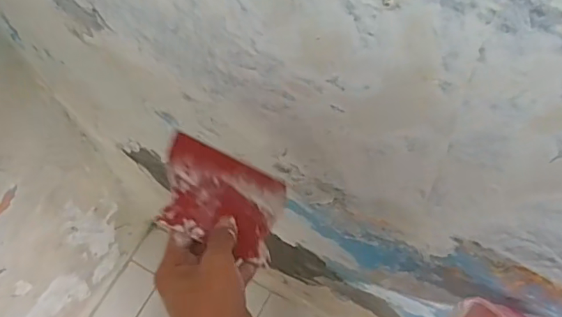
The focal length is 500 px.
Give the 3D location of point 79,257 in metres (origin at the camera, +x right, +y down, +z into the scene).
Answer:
(-0.496, 0.245, 1.221)

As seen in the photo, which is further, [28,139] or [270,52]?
[28,139]

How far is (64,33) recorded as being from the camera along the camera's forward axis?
565 millimetres

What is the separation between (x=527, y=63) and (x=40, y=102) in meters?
0.795

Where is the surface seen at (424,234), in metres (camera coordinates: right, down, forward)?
(0.145, 0.076, 0.498)

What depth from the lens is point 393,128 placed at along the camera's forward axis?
367 mm

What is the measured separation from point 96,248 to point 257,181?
0.920m

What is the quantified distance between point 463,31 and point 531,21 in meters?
0.034

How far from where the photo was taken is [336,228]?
24.60 inches

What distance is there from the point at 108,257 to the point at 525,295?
3.583 feet

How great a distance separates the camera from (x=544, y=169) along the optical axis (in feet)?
1.038

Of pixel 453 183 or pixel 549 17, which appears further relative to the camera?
pixel 453 183

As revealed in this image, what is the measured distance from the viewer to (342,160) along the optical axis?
0.457 m

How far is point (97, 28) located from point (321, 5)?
29.8cm

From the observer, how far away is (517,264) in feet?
1.475

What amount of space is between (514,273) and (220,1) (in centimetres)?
36.1

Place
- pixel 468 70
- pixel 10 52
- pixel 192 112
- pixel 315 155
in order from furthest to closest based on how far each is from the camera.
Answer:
1. pixel 10 52
2. pixel 192 112
3. pixel 315 155
4. pixel 468 70

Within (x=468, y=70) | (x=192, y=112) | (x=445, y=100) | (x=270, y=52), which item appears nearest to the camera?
(x=468, y=70)

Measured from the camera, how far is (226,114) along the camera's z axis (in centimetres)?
51.0

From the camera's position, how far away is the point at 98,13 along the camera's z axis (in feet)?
1.535

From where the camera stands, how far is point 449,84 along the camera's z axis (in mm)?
295

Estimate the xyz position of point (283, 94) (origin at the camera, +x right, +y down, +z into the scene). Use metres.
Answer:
(0.002, -0.052, 0.406)

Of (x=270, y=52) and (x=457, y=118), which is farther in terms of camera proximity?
(x=270, y=52)
